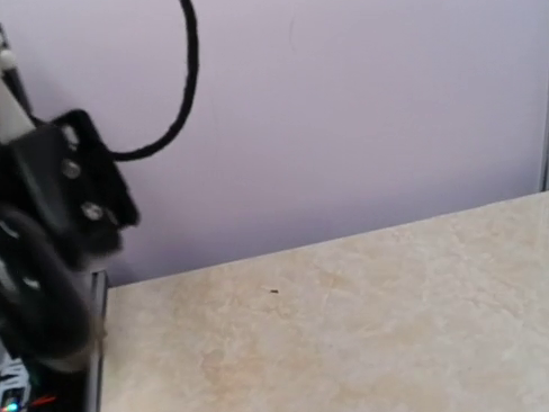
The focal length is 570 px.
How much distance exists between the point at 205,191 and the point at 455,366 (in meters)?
0.411

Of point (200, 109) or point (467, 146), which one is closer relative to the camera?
point (200, 109)

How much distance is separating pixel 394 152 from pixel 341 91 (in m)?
0.130

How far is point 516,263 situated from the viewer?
71.9 centimetres

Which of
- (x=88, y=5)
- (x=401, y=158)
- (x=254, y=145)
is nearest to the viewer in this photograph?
(x=88, y=5)

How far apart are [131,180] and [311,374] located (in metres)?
0.362

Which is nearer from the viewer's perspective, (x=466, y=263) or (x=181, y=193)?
(x=466, y=263)

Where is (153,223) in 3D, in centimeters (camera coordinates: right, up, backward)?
(-17.3, -2.5, -80.9)

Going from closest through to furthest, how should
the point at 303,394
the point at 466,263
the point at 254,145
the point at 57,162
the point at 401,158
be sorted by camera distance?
the point at 57,162, the point at 303,394, the point at 466,263, the point at 254,145, the point at 401,158

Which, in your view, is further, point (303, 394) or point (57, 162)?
point (303, 394)

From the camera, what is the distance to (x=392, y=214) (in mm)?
890

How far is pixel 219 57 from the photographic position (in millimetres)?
721

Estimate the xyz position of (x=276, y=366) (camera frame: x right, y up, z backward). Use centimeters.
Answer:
(0.2, -17.7, -62.0)

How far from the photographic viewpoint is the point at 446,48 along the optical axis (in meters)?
0.780

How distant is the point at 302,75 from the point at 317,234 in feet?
0.820

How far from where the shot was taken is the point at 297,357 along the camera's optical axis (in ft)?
2.058

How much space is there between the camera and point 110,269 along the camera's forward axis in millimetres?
830

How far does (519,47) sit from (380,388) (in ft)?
1.783

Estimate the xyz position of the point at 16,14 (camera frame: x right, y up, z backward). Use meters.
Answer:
(-0.309, 0.234, -0.637)

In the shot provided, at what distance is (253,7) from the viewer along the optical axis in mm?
700

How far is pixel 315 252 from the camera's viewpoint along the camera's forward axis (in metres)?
0.801

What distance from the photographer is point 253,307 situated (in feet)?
2.337

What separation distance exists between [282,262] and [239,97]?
23.2 centimetres
